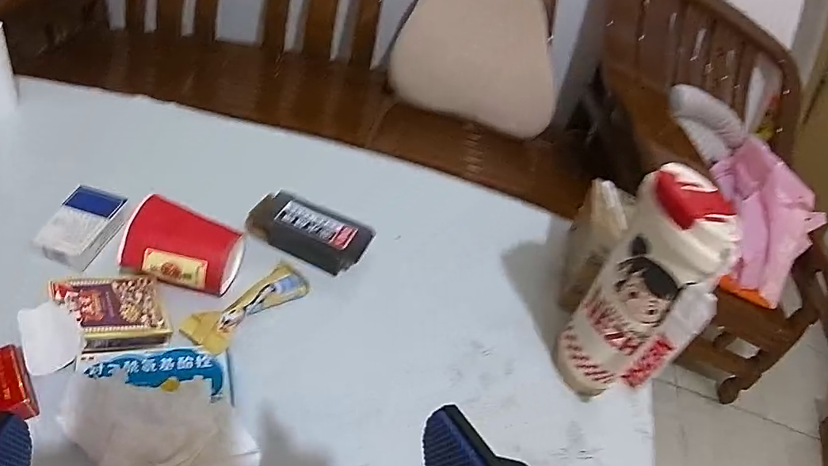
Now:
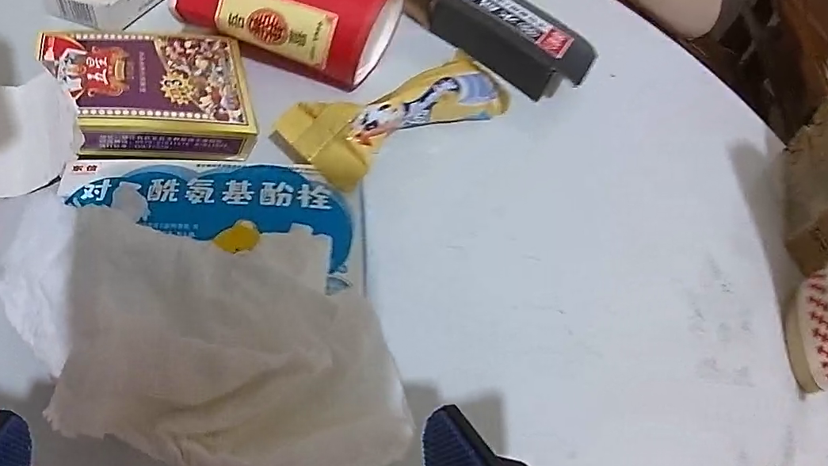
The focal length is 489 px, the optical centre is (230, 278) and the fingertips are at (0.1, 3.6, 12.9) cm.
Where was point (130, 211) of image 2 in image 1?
[121, 378]
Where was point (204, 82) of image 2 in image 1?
[142, 306]
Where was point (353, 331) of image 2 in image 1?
[225, 416]
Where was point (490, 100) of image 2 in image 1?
[298, 288]
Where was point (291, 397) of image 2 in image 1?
[203, 449]
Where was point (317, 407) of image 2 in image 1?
[214, 452]
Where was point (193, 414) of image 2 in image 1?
[164, 457]
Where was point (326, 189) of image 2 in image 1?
[209, 356]
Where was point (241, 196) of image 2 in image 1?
[168, 365]
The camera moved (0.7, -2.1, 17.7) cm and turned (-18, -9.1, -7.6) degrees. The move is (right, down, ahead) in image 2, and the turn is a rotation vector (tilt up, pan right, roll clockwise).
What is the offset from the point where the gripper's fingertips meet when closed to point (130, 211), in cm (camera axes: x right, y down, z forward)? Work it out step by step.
Match in image 1: (121, 378)
Lens distortion: too large to triangulate
Estimated depth ≈ 16.1 cm
Right of the camera = (x - centre x) · depth / focal length = (130 - 230) · 16.1 / 489 = -3.3 cm
Down from the camera = (y - centre y) · depth / focal length = (211 - 278) · 16.1 / 489 = -2.2 cm
Offset = (right, down, depth) - fingertips = (-3.3, -2.2, 16.1) - (0.1, 3.6, 12.9) = (-3.4, -5.8, 3.2) cm
Between the fingers? no
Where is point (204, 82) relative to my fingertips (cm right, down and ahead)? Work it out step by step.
Match in image 1: (142, 306)
Lens distortion: too large to triangulate
Estimated depth ≈ 18.2 cm
Right of the camera ≈ -1.0 cm
Down from the camera ≈ -7.8 cm
Offset = (right, down, depth) - fingertips = (-1.0, -7.8, 18.2) - (0.1, 3.6, 12.9) = (-1.1, -11.4, 5.3) cm
Between the fingers? no
